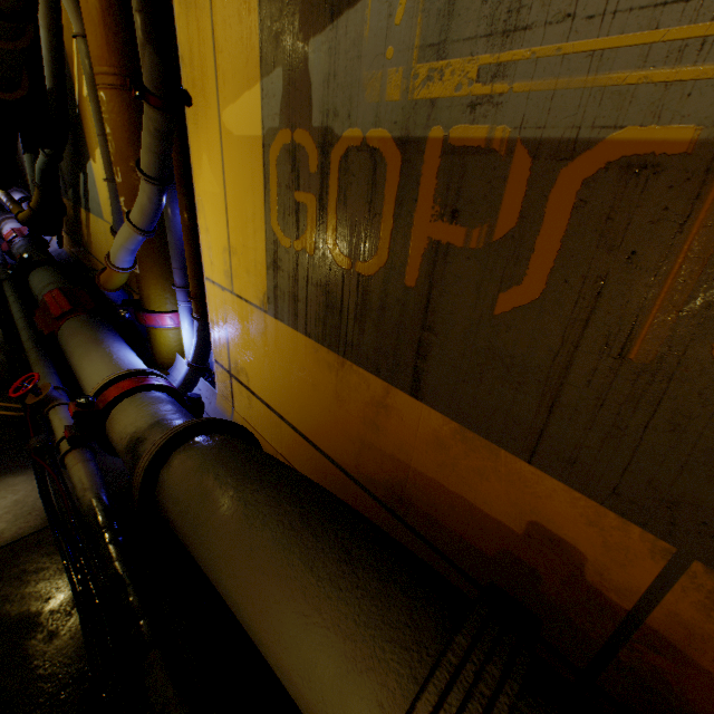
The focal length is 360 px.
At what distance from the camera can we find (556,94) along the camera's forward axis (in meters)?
1.31

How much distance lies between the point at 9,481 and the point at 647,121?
18.6 ft

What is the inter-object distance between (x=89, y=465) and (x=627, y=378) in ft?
14.8

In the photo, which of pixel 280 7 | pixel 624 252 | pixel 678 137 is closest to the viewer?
pixel 678 137

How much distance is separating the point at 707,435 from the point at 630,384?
0.91ft

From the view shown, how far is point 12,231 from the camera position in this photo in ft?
33.6

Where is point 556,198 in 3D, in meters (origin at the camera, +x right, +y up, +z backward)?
(0.78, 0.62, -1.40)

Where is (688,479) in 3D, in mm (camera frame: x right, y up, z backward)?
(1245, -458, -1339)

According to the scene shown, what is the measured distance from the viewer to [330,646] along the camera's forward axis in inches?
51.4

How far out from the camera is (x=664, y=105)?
1.13 m

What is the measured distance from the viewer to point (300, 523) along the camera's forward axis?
1.69 meters

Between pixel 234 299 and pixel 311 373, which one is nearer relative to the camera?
pixel 311 373

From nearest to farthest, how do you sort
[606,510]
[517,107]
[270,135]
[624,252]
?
[624,252] → [517,107] → [606,510] → [270,135]

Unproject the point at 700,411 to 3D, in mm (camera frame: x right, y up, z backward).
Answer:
(1213, -191, -1263)

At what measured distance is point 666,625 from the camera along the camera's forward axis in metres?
1.53

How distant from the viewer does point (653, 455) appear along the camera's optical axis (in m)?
1.40

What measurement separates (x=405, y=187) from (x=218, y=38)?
2152 mm

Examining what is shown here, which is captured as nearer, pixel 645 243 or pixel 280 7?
pixel 645 243

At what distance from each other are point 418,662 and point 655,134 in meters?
1.91

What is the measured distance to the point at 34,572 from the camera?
2971mm

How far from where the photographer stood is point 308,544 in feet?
5.23

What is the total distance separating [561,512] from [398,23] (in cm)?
245

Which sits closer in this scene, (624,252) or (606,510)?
(624,252)
